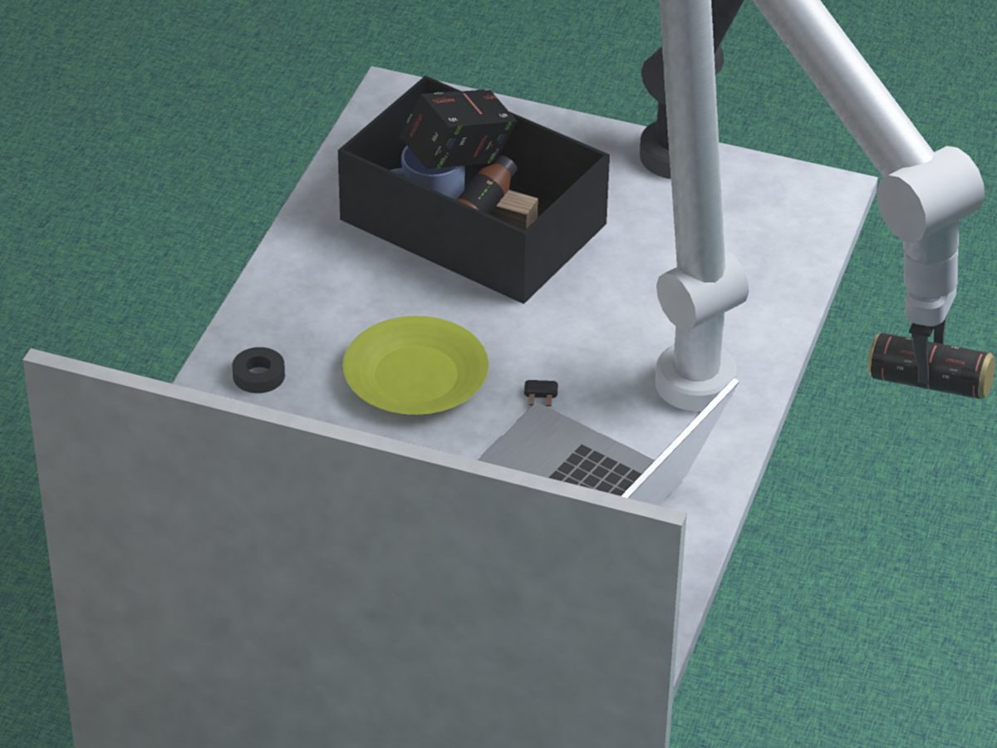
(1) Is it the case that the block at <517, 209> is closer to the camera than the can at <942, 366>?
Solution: no
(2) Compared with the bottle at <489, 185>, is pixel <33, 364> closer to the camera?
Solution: yes
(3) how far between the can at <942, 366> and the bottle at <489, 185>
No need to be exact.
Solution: 0.8 m
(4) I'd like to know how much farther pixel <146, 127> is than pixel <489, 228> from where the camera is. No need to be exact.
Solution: 1.7 m
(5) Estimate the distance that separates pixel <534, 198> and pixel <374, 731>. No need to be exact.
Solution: 0.8 m
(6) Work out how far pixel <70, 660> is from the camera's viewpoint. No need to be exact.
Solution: 3.7 m
